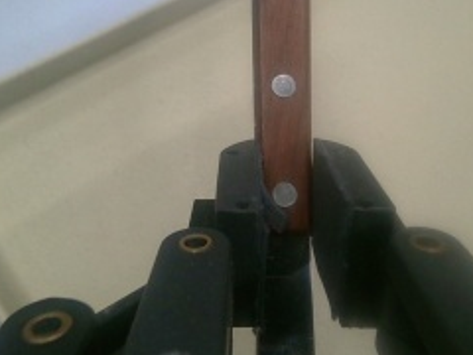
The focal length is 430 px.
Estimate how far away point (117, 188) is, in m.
0.158
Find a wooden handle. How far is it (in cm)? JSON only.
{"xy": [280, 166], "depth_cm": 9.6}
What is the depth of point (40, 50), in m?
0.177
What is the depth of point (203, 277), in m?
0.064
